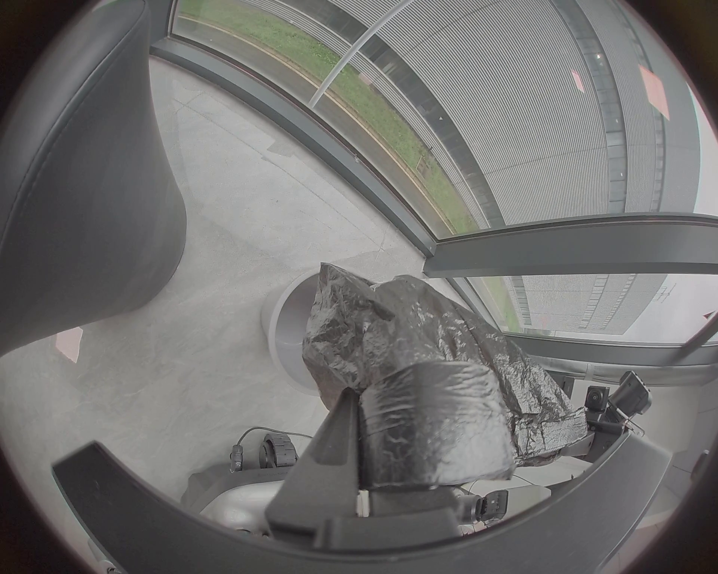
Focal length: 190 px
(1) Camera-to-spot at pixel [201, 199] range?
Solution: Around 35.8 cm.
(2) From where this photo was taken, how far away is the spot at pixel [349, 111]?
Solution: Around 43.8 cm.
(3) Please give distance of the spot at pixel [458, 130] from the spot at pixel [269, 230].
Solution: Around 56.2 cm.
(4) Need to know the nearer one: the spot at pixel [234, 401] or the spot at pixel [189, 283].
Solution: The spot at pixel [189, 283].
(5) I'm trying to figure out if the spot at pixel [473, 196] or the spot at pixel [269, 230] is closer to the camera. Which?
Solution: The spot at pixel [269, 230].
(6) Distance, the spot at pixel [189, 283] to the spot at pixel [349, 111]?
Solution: Around 61.8 cm.
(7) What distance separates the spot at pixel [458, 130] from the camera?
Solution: Around 38.2 cm.
